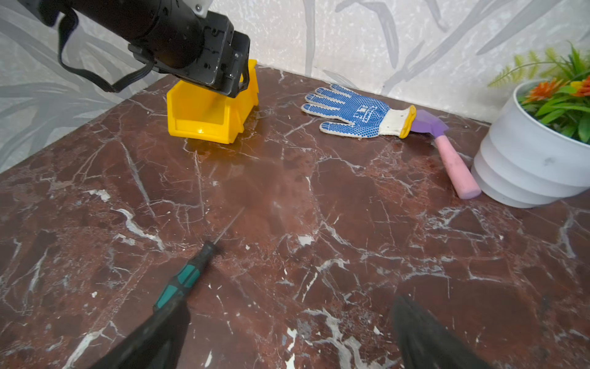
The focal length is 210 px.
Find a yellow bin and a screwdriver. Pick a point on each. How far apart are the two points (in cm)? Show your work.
Yellow bin: at (199, 108), depth ~ 44.8 cm
Screwdriver: at (183, 281), depth ~ 23.3 cm
Gap in the image plane ~ 26.7 cm
Depth gap = 44.8 - 23.3 = 21.5 cm
Straight-line distance = sqrt(gap in the image plane**2 + depth gap**2) = sqrt(26.7**2 + 21.5**2) = 34.3 cm
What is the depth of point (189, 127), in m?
0.385
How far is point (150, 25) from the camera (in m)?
0.176
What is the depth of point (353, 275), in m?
0.250
